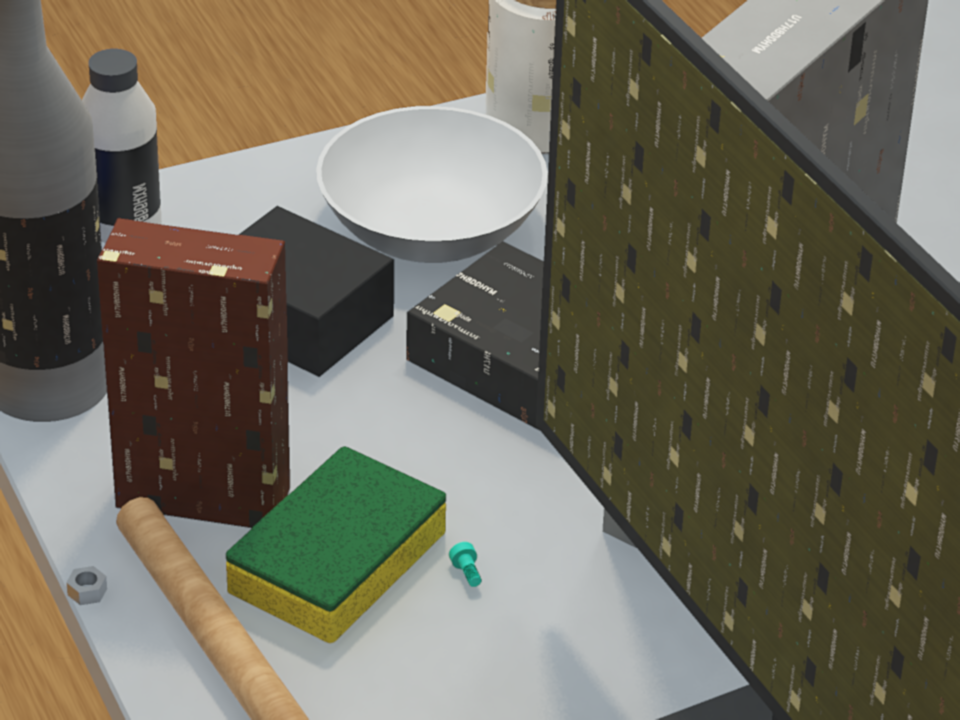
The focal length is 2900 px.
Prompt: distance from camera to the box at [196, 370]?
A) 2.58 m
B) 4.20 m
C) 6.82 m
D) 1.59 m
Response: D) 1.59 m

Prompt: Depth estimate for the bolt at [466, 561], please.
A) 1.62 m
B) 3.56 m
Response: A) 1.62 m

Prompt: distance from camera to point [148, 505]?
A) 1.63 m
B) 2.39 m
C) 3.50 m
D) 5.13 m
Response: A) 1.63 m

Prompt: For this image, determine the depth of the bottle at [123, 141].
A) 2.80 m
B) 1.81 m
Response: B) 1.81 m

